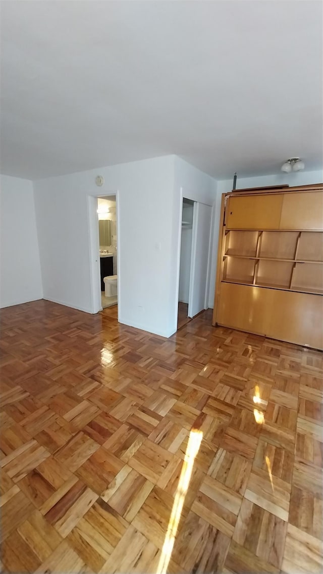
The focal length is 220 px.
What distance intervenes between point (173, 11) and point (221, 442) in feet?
8.05

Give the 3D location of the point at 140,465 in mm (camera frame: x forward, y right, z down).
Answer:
(1459, -136, 1164)

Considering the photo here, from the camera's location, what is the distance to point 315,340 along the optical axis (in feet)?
9.70

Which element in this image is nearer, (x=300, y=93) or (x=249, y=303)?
(x=300, y=93)

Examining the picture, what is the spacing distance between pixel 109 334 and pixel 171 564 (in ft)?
8.14

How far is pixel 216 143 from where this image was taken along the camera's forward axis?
2344 millimetres

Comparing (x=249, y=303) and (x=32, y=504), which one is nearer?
(x=32, y=504)

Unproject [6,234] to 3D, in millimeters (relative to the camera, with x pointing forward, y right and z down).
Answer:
(4270, -2942, -1008)

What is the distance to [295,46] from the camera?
3.73 feet

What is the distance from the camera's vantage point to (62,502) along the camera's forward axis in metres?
1.25

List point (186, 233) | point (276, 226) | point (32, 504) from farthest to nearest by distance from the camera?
point (186, 233), point (276, 226), point (32, 504)

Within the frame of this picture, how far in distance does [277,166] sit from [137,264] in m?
2.41

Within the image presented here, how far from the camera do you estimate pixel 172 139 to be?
2277 mm

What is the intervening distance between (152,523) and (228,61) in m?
2.52

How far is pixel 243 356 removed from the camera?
9.20ft

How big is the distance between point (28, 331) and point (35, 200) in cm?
277

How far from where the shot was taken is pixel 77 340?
10.2 ft

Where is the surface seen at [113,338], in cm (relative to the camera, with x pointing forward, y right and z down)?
(318, -67, 73)

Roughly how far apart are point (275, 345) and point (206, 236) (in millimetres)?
2077

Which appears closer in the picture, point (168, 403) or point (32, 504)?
point (32, 504)

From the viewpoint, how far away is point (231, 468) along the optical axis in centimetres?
146

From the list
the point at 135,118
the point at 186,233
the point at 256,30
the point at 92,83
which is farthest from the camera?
the point at 186,233

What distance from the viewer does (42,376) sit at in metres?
2.34
